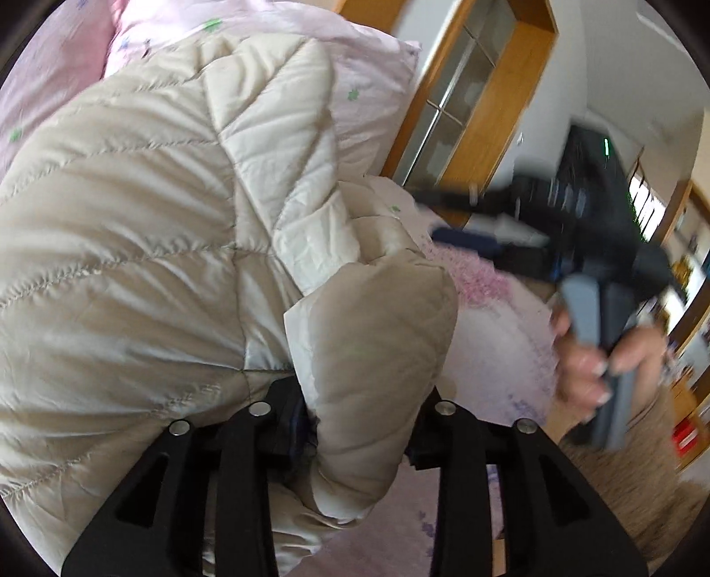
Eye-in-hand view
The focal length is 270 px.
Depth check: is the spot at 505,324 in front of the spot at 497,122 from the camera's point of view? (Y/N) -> Y.
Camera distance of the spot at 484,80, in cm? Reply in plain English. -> Looks like 115.6 cm.
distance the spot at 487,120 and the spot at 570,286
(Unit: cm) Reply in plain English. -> It comes to 165.9 cm.
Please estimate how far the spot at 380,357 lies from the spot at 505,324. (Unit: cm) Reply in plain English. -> The distance is about 29.7 cm.
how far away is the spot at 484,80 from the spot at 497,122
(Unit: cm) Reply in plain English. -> Approximately 29.0 cm.
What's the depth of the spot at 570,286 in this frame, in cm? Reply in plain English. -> The depth is 13.9 cm.
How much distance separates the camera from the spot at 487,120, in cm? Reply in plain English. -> The camera is 127.5 cm from the spot at 487,120.
